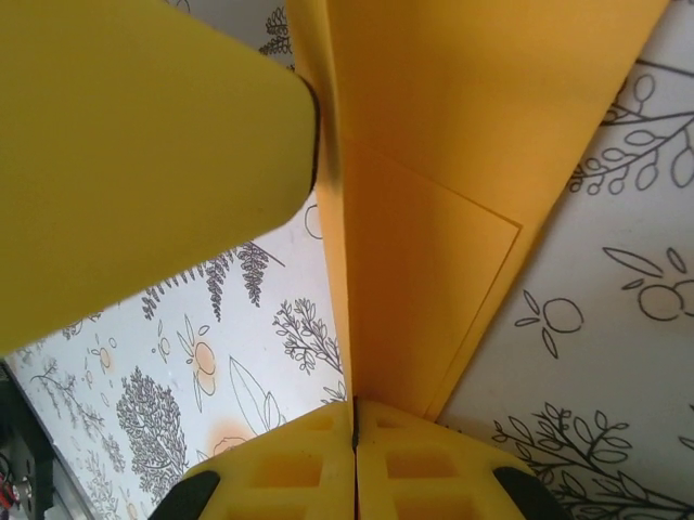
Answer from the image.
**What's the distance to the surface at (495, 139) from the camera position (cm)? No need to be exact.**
Approximately 7 centimetres.

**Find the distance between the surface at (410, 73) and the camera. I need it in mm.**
71 millimetres.

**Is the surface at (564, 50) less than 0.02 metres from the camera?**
Nope

